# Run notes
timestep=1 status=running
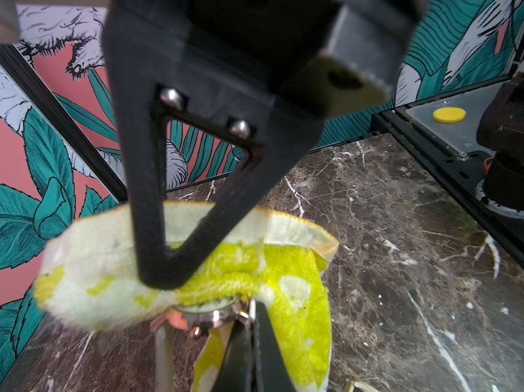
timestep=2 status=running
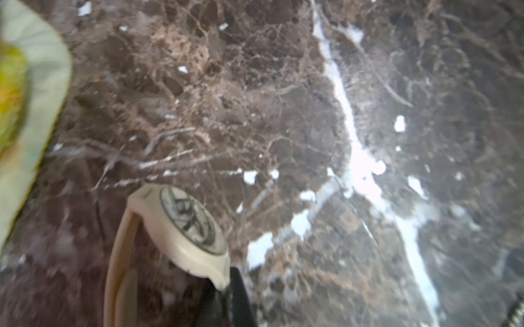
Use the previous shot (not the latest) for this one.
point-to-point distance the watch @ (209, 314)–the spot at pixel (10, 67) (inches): 26.6
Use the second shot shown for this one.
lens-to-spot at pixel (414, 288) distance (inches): 4.7
